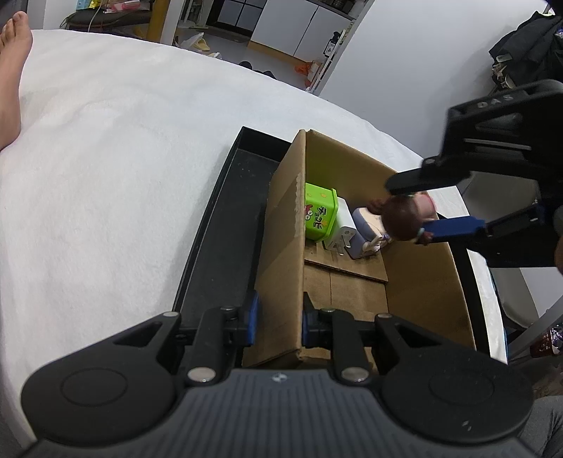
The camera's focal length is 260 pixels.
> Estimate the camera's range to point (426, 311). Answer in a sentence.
Point (426, 311) has a depth from the camera of 0.209 m.
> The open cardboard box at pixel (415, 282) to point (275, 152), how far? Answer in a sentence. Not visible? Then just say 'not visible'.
The actual distance between the open cardboard box at pixel (415, 282) and point (275, 152) is close to 0.234 m.
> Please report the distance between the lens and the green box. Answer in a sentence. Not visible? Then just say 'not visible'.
The z-distance from the camera to the green box is 0.236 m.
